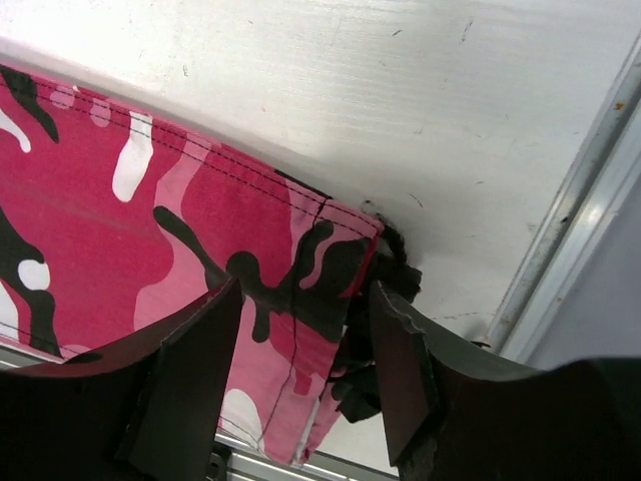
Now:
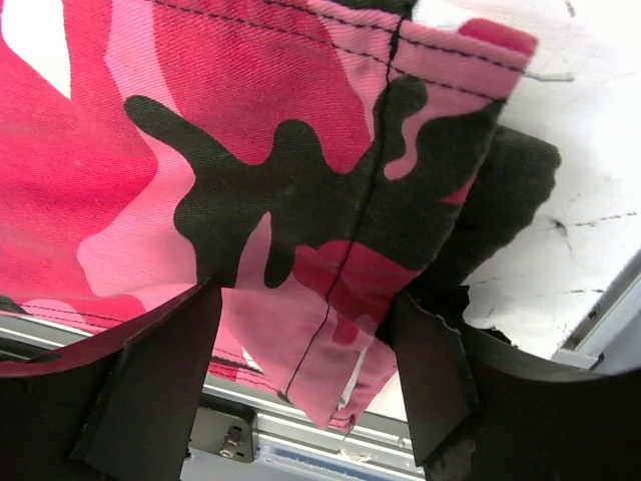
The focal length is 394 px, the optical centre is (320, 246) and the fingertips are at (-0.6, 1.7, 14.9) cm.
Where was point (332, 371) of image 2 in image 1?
[296, 413]
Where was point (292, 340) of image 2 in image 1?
[268, 390]
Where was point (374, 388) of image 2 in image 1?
[324, 428]
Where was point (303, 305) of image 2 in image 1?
[275, 364]
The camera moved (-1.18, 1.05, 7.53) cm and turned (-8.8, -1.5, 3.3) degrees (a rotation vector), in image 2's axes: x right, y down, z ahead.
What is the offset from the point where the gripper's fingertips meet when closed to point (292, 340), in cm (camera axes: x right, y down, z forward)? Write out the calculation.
Same point in image 1: (268, 390)
Lens distortion: small
Without the rotation = (268, 390) rotated by (8.8, 1.5, -3.3) degrees = (287, 327)
Shift in y = 327 - 340 = -13 px
Pixels from centre = 327 - 246 = 81 px
Depth = (focal length * move down - pixels from centre * move ahead) / shift = (394 * 1.05 - 81 * 7.53) / (-13) = (413.7 - 609.93) / (-13) = -196.23 / (-13) = 15.1 cm
Right of the camera = (x - centre x) * depth / focal length = (292 - 320) * 15.1 / 394 = -1.1 cm
Down from the camera = (y - centre y) * depth / focal length = (340 - 246) * 15.1 / 394 = 3.6 cm
Offset = (right, down, depth) - fingertips = (-1.1, 3.6, 15.1) - (-0.6, 1.7, 14.9) = (-0.5, 1.9, 0.2) cm
Between the fingers? maybe
